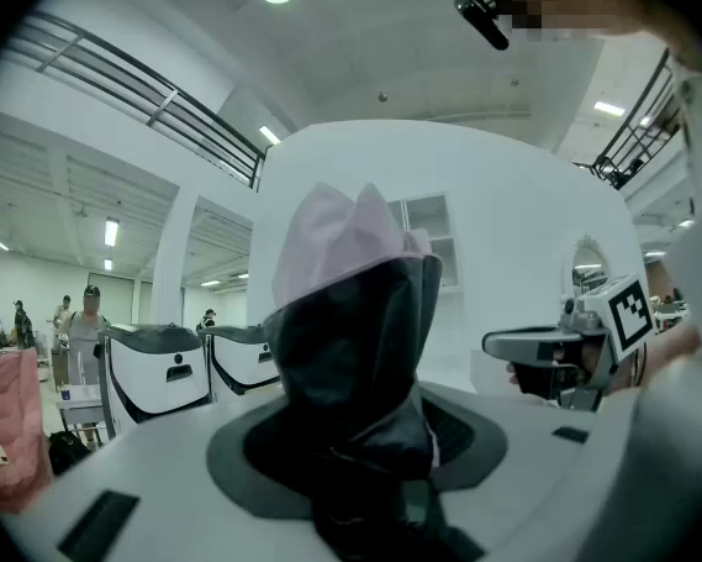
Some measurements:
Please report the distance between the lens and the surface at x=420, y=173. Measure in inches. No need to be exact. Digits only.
51
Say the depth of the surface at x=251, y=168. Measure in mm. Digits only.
2244
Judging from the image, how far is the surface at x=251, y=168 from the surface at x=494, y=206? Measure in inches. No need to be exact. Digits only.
113
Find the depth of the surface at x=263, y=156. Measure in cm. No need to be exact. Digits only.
242
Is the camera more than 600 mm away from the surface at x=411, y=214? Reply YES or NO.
YES
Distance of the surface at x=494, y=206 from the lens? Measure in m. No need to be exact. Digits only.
1.02
